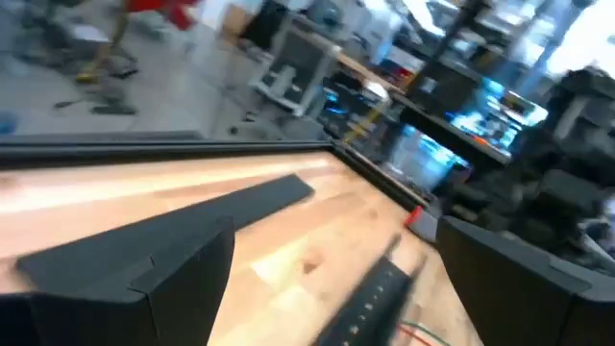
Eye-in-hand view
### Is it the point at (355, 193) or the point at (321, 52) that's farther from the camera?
the point at (321, 52)

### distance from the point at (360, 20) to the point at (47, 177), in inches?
124.6 inches

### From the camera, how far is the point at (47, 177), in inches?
10.4 inches

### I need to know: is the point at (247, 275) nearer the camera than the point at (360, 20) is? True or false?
true

